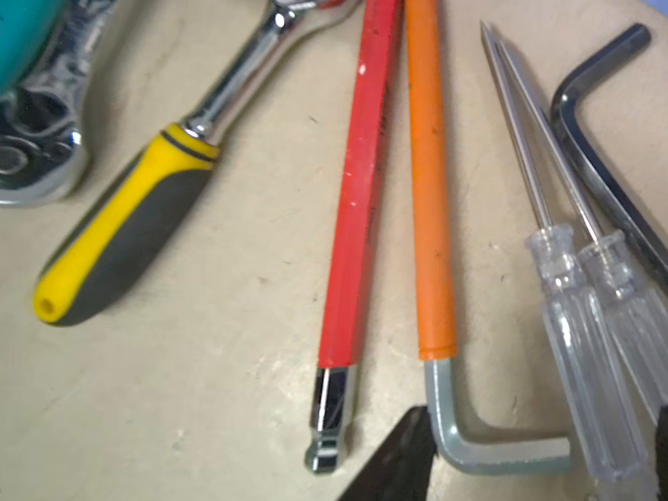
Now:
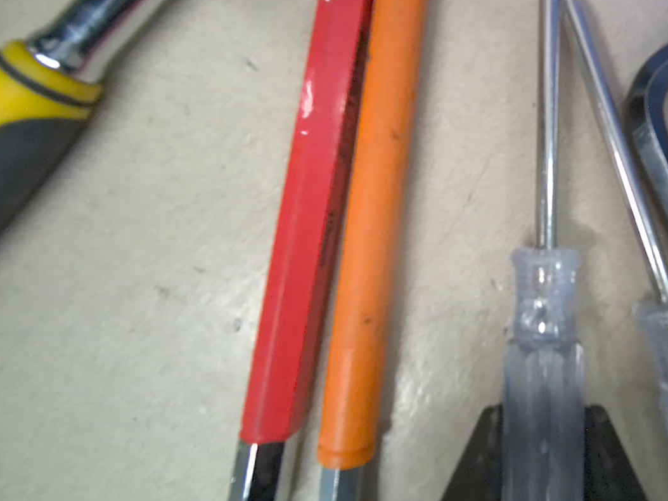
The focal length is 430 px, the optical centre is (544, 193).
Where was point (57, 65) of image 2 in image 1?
[197, 135]
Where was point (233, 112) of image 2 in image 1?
[304, 152]
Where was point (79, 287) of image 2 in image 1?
[208, 284]
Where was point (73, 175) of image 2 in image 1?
[202, 209]
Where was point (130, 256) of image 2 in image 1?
[240, 259]
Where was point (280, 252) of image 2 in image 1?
[342, 236]
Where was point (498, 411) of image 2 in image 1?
moved
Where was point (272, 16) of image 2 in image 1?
[326, 86]
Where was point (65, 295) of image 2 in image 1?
[199, 291]
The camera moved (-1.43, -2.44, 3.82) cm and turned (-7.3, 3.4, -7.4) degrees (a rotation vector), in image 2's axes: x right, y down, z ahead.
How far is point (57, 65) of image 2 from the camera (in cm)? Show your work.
Same point in image 1: (197, 135)
Lens distortion: small
Without the rotation = (197, 135) rotated by (7.3, -3.4, 7.4) degrees = (155, 23)
Parallax in x = 155 - 57 = 98 px
Pixels from centre = 155 - 544 = -389 px
Depth = (focal length * move right - pixels from centre * move ahead) / parallax = (430 * (-1.43) - (-389) * 3.82) / 98 = (-614.9 - (-1485.98)) / 98 = 871.08 / 98 = 8.9 cm
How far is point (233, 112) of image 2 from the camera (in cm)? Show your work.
Same point in image 1: (304, 152)
Lens distortion: small
Without the rotation = (304, 152) rotated by (7.3, -3.4, 7.4) degrees = (274, 59)
Parallax in y = 59 - 112 = -53 px
Pixels from centre = 59 - 193 = -134 px
Depth = (focal length * move down - pixels from centre * move ahead) / parallax = (430 * (-2.44) - (-134) * 3.82) / (-53) = (-1049.2 - (-511.88)) / (-53) = -537.32 / (-53) = 10.1 cm
